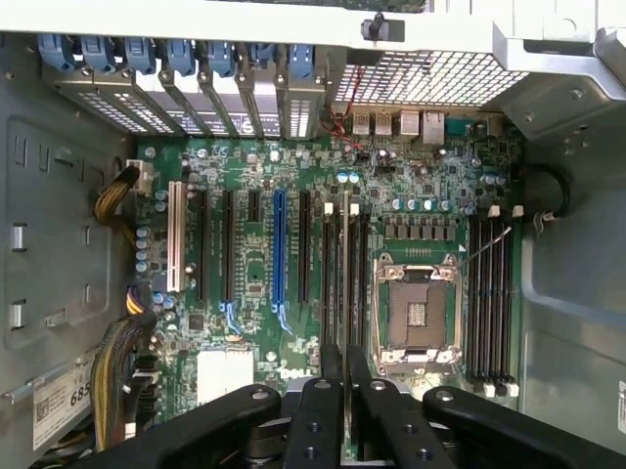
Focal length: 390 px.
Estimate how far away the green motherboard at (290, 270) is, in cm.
32.2
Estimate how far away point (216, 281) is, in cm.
31.3
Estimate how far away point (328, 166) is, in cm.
31.9
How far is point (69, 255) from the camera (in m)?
0.231
